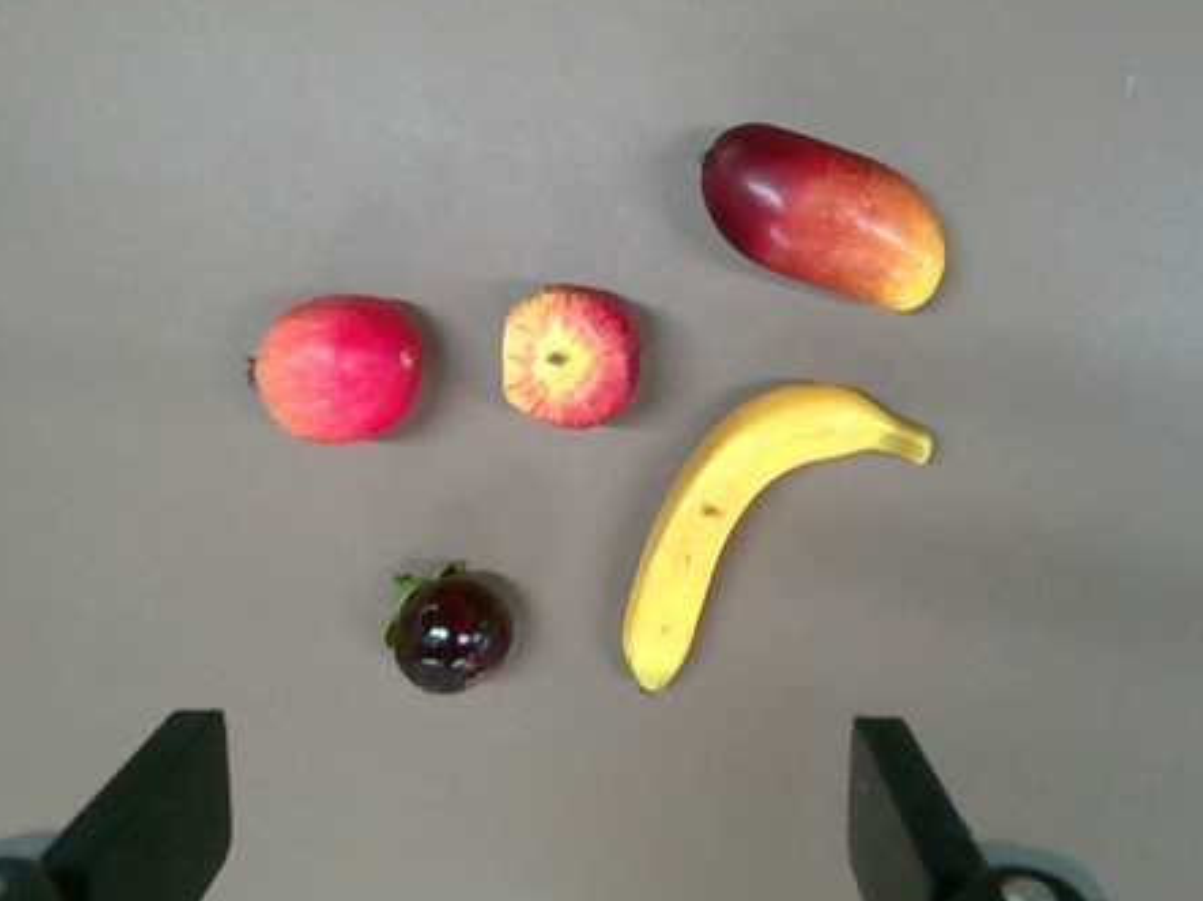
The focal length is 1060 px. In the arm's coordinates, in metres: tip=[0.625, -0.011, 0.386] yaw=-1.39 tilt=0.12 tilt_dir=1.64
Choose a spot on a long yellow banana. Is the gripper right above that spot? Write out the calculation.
Long yellow banana: at (798, 426)
Going straight down, the gripper lands at: (677, 434)
Gap right in the picture ≈ 0.059 m
Gap up in the picture ≈ 0.008 m
Picture right, in the arm's axes = (cos(yaw), sin(yaw)) = (cos(-1.39), sin(-1.39)) = (0.180, -0.984)
Picture up, in the arm's axes = (-sin(yaw), cos(yaw)) = (0.984, 0.180)
Move = gap right * picture right + gap up * picture up = 0.059 * (0.180, -0.984) + 0.008 * (0.984, 0.180) = (0.018, -0.057) m
Target = tip + move = (0.625, -0.011) + (0.018, -0.057) = (0.643, -0.068) m
Length of the move = sqrt(0.018^2 + (-0.057)^2) = 0.060 m
Lined up (within 0.02 m)? 0.060 >= 0.02, so no
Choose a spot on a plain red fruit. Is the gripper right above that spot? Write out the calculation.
Plain red fruit: at (338, 357)
Going straight down, the gripper lands at: (677, 434)
Gap right in the picture ≈ -0.154 m
Gap up in the picture ≈ 0.045 m
Picture right, in the arm's axes = (cos(yaw), sin(yaw)) = (cos(-1.39), sin(-1.39)) = (0.180, -0.984)
Picture up, in the arm's axes = (-sin(yaw), cos(yaw)) = (0.984, 0.180)
Move = gap right * picture right + gap up * picture up = -0.154 * (0.180, -0.984) + 0.045 * (0.984, 0.180) = (0.017, 0.160) m
Target = tip + move = (0.625, -0.011) + (0.017, 0.160) = (0.642, 0.149) m
Length of the move = sqrt(0.017^2 + 0.160^2) = 0.161 m
Lined up (within 0.02 m)? 0.161 >= 0.02, so no
